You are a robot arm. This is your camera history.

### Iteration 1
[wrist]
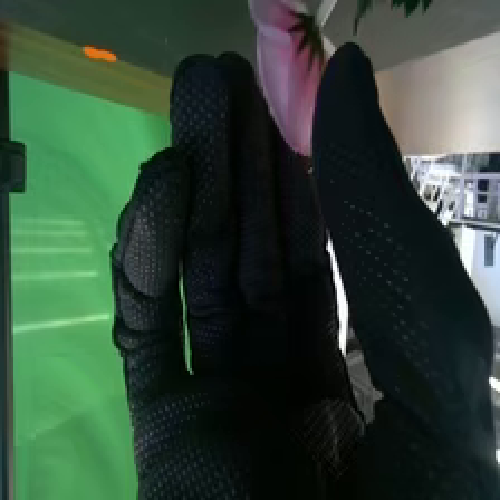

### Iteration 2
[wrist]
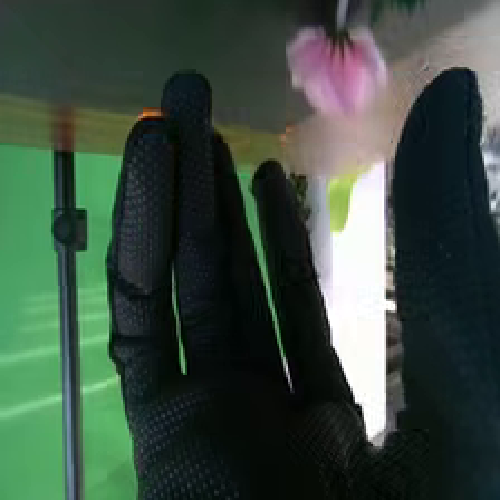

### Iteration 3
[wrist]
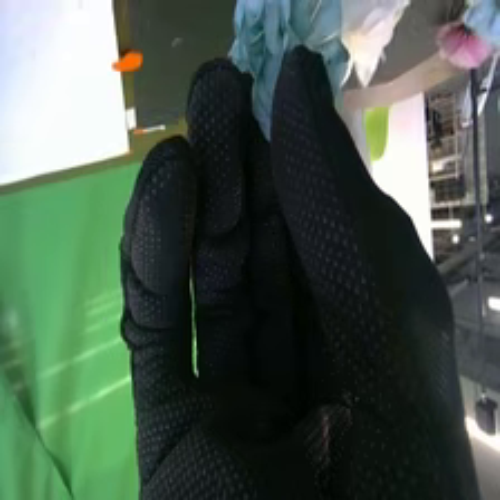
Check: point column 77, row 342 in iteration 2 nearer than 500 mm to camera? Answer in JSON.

{"result": true}

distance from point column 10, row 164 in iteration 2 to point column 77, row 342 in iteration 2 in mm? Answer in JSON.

{"result_mm": 902}

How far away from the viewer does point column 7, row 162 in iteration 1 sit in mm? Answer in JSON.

{"result_mm": 264}

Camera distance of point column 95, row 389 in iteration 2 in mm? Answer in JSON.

{"result_mm": 994}

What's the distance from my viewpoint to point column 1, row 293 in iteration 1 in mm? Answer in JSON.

{"result_mm": 270}

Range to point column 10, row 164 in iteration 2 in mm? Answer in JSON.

{"result_mm": 903}

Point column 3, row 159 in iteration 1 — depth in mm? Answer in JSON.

{"result_mm": 261}

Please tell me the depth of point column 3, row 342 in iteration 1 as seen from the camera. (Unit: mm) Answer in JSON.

{"result_mm": 272}

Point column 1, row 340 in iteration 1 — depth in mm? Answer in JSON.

{"result_mm": 271}

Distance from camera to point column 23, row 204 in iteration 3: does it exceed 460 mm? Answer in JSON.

{"result": true}

